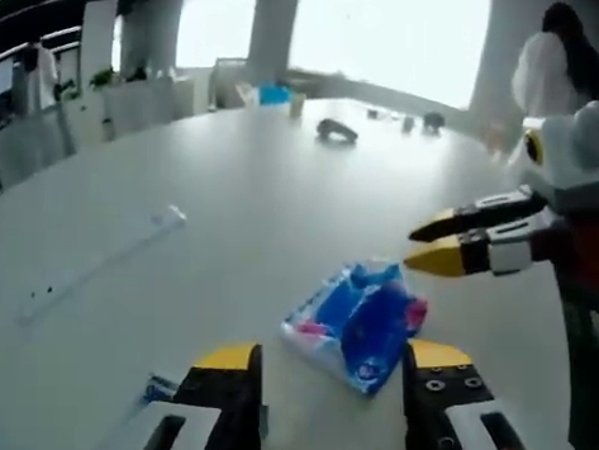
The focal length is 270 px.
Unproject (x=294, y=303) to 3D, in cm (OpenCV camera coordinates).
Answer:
(-0.6, 8.2, 27.4)

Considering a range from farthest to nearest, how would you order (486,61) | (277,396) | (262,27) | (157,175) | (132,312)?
(262,27)
(486,61)
(157,175)
(132,312)
(277,396)

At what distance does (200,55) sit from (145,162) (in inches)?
134.43

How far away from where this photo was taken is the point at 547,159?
0.123m

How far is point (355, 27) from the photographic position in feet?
6.103

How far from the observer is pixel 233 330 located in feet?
0.786

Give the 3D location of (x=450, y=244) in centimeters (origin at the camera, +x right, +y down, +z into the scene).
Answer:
(10.7, 1.3, 17.1)

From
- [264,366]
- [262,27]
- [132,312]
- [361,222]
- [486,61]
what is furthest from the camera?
[262,27]

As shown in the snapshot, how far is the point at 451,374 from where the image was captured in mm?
72

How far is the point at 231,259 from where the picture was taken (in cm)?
32.2

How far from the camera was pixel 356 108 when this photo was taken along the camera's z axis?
4.532 ft

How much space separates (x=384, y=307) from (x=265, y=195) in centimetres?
28.2

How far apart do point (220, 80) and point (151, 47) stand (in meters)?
3.718

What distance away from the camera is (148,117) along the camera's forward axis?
1.187 metres

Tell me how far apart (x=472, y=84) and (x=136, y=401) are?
7.746 ft

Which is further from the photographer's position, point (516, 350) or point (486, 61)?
point (486, 61)

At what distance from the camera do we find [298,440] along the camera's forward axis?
15.6 centimetres

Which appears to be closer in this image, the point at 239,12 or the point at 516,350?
the point at 516,350

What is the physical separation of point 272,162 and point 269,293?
36.7 centimetres

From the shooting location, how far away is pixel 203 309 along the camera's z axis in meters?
0.254

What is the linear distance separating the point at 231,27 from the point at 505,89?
298.5 centimetres

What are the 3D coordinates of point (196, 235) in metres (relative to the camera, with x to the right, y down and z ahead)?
(-0.141, 0.013, 0.351)

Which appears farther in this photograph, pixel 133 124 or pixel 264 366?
pixel 133 124
